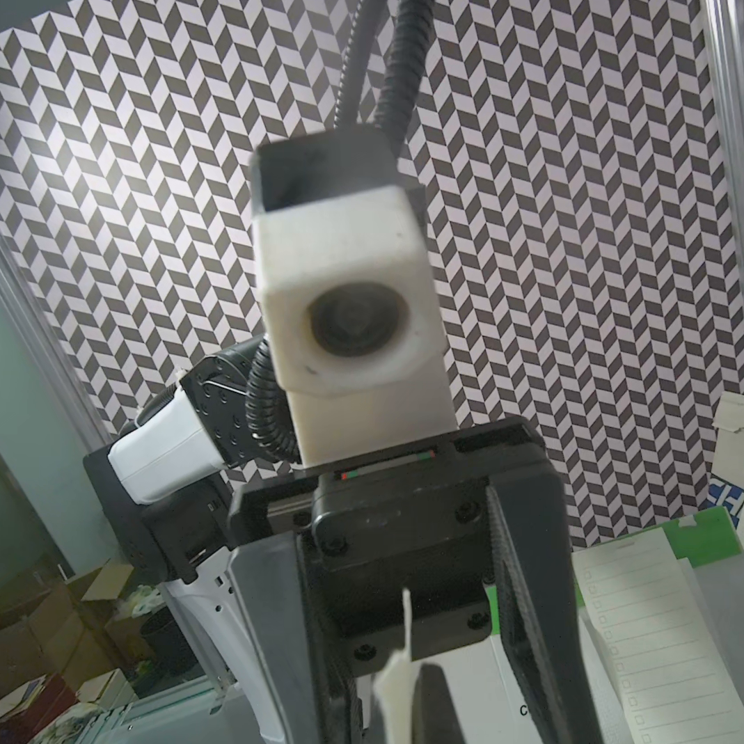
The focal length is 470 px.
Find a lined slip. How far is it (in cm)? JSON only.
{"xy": [687, 717], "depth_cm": 28.1}
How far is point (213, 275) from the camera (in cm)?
64.3
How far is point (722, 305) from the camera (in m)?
0.70
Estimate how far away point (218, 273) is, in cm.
64.2
